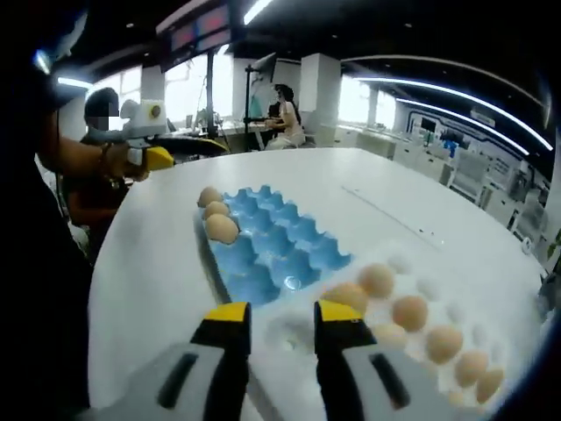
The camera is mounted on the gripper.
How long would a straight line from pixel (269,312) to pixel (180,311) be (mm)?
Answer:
I get 102mm.
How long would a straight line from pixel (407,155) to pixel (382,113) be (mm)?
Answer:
I get 4568mm.
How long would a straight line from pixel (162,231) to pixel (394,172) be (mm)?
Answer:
I get 799mm.
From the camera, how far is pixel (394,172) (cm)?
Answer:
The camera is 64.8cm from pixel (394,172).
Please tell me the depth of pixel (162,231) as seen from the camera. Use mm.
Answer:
Pixel (162,231) sits about 265mm away.
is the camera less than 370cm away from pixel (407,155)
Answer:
yep
